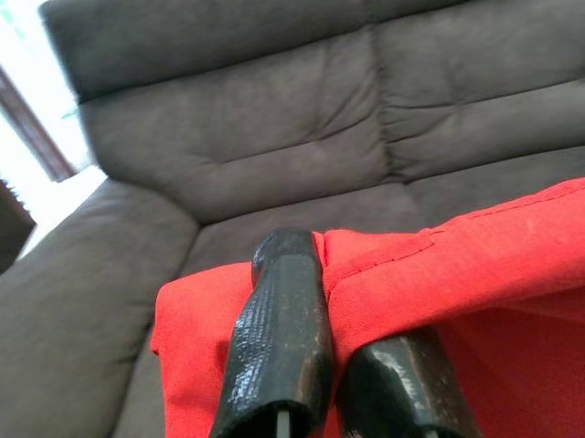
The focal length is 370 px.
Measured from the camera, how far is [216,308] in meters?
0.096

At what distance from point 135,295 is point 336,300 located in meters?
0.604

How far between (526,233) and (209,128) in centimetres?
78.0

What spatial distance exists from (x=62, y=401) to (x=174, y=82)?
0.617 m

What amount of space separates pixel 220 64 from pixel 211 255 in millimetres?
392

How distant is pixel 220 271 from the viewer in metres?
0.110

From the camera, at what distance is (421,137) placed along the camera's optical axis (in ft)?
2.503

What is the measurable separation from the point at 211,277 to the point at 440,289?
6.9 cm

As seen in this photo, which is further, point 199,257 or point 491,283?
point 199,257

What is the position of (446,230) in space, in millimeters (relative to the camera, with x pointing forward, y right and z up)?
(68, 28, -3)

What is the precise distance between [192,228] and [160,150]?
0.599ft

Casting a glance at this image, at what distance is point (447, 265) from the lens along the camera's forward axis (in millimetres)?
60

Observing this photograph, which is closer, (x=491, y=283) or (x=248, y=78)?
(x=491, y=283)

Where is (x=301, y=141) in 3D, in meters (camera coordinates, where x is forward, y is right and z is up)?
(0.777, 0.011, 0.154)

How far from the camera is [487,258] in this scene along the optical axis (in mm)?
59

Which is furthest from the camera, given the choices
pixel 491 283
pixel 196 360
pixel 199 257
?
pixel 199 257

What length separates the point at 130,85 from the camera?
0.800 metres

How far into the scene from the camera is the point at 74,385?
454 millimetres

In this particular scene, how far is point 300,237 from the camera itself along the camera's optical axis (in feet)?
0.277

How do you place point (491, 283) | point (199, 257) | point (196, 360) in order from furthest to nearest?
point (199, 257) → point (196, 360) → point (491, 283)

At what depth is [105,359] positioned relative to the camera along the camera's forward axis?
49.6cm

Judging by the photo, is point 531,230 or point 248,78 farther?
point 248,78

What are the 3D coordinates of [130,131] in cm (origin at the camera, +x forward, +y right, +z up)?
(80.4, -35.9, 18.2)
